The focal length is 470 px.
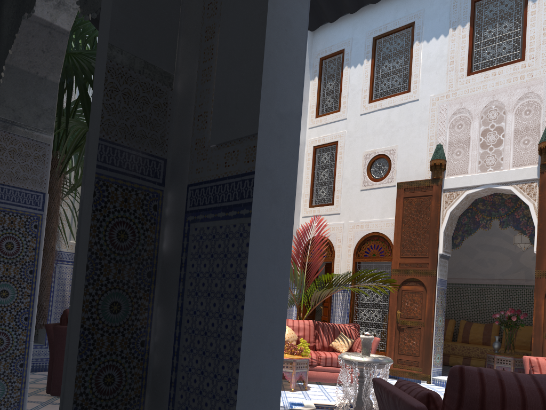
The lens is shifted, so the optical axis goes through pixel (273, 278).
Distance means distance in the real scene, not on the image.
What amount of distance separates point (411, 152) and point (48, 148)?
4869 mm

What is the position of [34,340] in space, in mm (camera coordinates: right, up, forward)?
(-3267, -840, 6395)

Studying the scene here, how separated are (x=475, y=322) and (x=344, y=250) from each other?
269 centimetres

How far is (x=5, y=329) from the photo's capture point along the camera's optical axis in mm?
2235

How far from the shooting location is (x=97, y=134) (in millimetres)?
1358

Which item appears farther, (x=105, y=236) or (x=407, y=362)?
(x=407, y=362)

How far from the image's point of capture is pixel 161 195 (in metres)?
1.60

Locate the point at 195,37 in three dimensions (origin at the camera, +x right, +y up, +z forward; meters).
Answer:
(-0.26, 0.82, 1.59)

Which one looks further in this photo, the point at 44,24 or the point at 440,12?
the point at 440,12

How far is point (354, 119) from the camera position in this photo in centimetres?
679

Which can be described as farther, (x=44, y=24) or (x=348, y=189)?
(x=348, y=189)

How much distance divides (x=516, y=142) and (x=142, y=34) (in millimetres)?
4900

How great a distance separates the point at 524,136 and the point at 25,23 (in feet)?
16.3

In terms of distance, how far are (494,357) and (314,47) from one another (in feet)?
17.6

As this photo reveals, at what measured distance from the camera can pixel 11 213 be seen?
2248 mm

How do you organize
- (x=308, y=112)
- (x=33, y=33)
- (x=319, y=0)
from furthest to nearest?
(x=308, y=112)
(x=33, y=33)
(x=319, y=0)

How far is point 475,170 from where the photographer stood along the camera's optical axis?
5.50 meters

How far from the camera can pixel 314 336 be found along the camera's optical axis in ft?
18.3

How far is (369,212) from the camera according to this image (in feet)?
21.2

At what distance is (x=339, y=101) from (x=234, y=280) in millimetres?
6376

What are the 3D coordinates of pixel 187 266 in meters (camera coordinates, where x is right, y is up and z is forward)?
(-0.27, 0.04, 1.48)

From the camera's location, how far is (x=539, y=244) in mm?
4910

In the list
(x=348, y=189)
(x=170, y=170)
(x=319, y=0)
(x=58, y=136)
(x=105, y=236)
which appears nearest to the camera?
(x=105, y=236)
